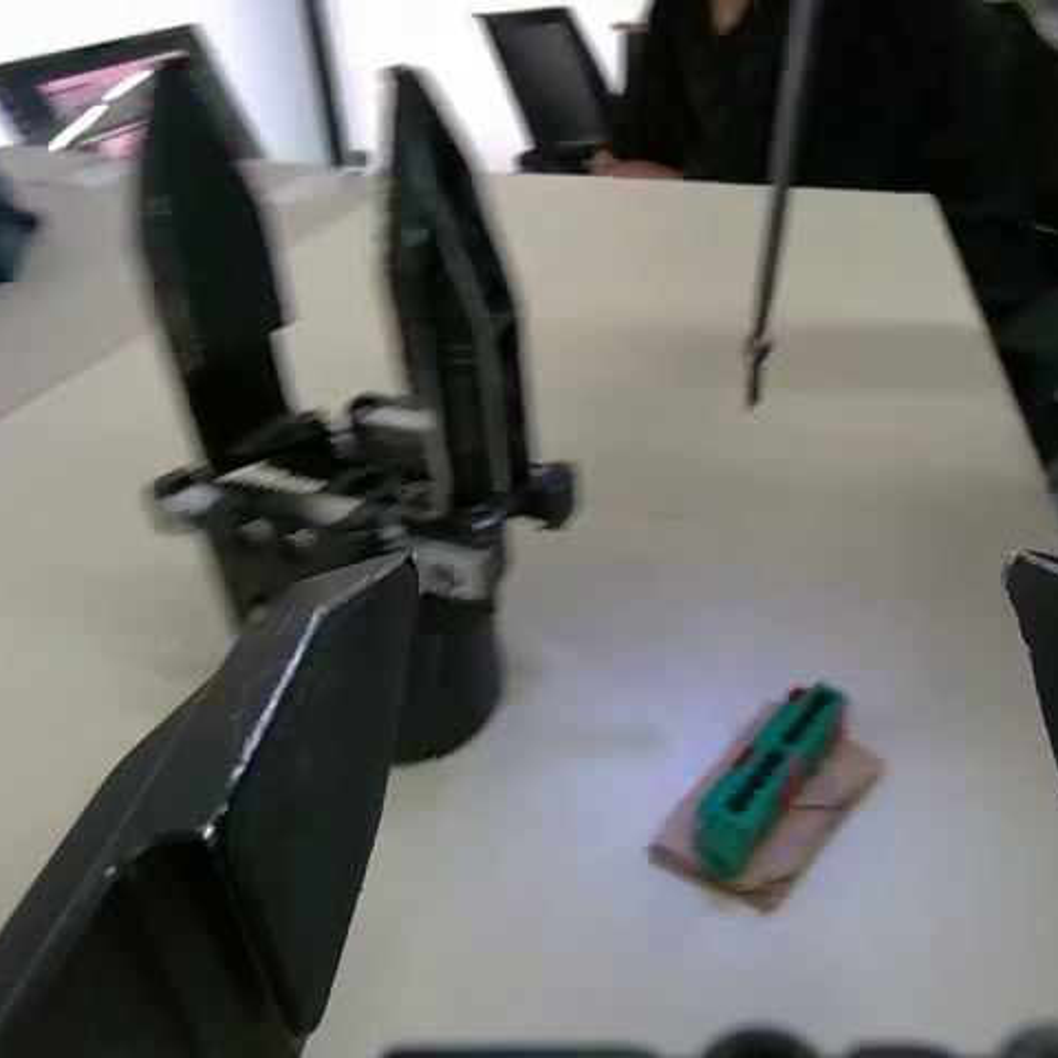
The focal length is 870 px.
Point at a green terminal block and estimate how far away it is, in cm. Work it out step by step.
Position in the image: (752, 794)
Opposite edges: (739, 757), (792, 797)
Size in the image = √((792 − 739)² + (797 − 757)²) = 66 px
Real size ≈ 1.3 cm
Distance from the camera = focal length × real size / size in the image = 870 × 1.3 / 66 = 17.1 cm
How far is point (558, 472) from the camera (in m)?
0.18
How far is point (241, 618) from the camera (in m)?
0.18
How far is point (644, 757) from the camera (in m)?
0.19
